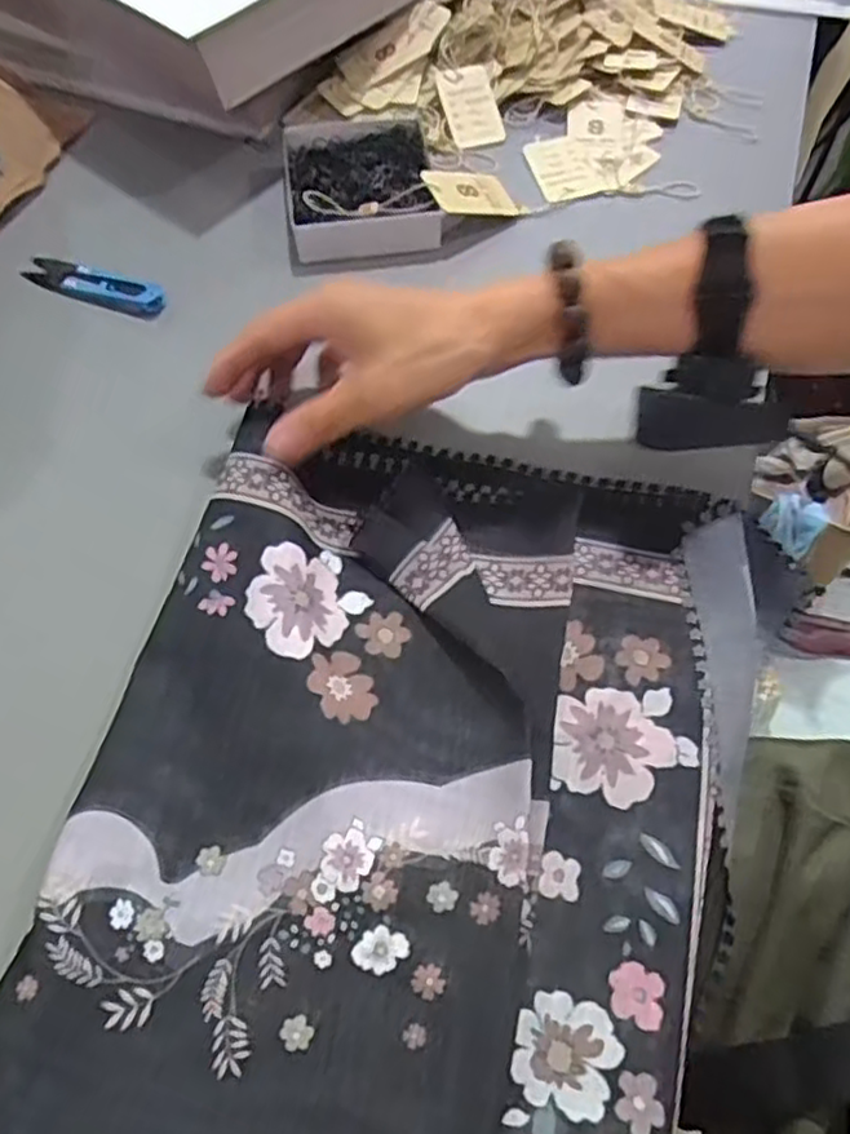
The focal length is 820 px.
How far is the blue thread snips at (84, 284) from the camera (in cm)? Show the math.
Edge pixels: (24, 270), (164, 308)
Actual size ≈ 9.3 cm
Size in the image = √((164 - 24)² + (308 - 270)²) = 145 px
Distance = focal length × actual size / size in the image = 820 × 9.3 / 145 = 52.6 cm
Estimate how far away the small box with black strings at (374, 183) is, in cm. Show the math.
Edge pixels: (286, 213), (444, 214)
Actual size ≈ 10.8 cm
Size in the image = √((444 - 286)² + (214 - 213)²) = 158 px
Distance = focal length × actual size / size in the image = 820 × 10.8 / 158 = 56.1 cm
